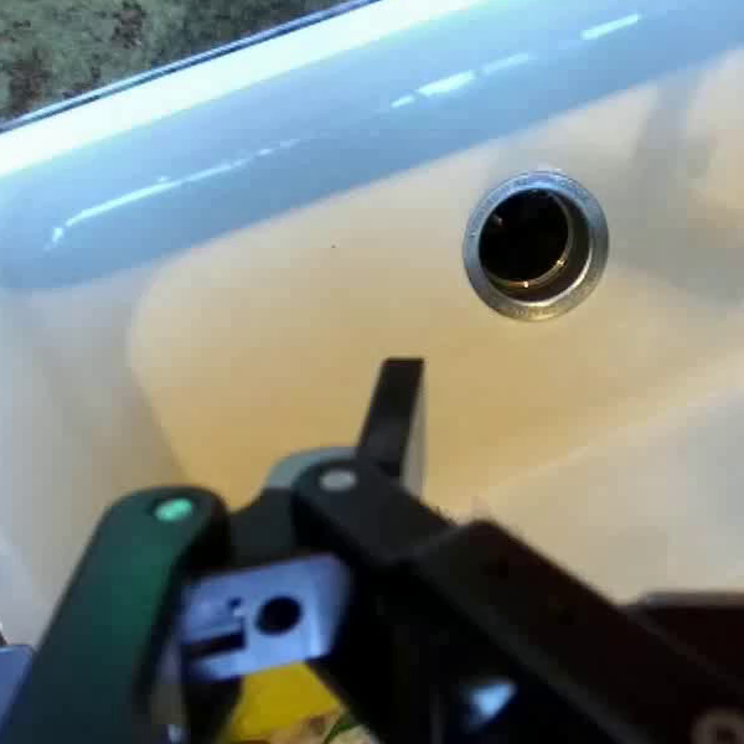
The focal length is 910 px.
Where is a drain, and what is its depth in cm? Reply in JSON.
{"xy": [535, 246], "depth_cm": 69.5}
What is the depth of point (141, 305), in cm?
61.8
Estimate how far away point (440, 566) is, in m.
0.092
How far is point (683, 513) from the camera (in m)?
0.722
